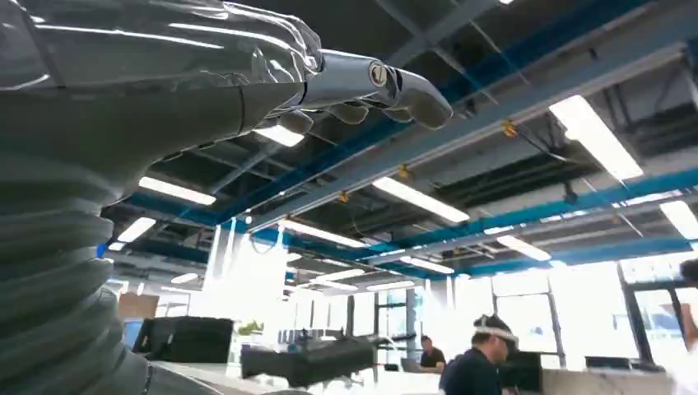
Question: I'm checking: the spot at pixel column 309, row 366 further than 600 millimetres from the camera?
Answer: no

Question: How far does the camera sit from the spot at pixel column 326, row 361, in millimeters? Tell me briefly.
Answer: Estimated at 407 millimetres.

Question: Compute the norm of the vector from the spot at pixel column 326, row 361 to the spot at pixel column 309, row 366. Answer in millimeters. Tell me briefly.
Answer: That's roughly 20 millimetres.

